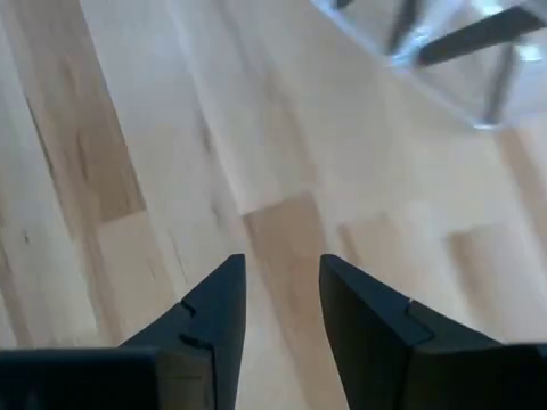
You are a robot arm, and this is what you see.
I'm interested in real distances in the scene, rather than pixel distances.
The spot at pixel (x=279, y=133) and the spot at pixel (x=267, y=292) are 79 mm apart.
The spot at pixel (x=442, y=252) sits 183 mm from the camera.
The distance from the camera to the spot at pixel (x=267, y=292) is 182 mm.
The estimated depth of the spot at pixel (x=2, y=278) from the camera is 181 mm.
